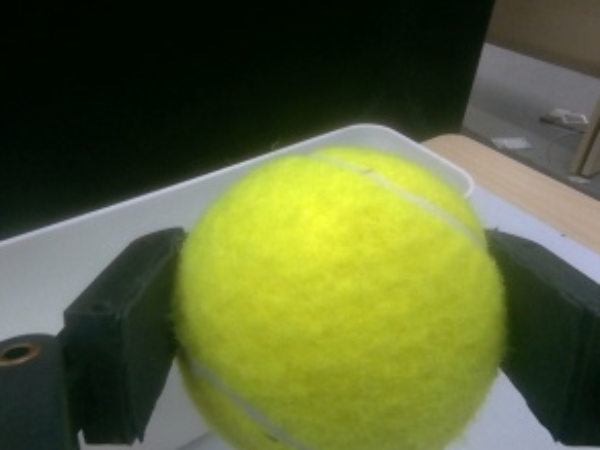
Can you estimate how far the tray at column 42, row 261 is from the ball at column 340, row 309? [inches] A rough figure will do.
8
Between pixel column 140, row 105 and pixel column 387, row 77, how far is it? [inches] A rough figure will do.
30
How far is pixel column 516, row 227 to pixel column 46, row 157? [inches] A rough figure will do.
39
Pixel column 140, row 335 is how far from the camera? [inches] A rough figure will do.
3
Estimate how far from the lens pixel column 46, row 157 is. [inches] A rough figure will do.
39
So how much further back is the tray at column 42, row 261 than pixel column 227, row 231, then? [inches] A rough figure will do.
6
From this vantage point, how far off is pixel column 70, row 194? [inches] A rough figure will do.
43
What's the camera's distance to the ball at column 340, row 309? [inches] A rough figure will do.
3
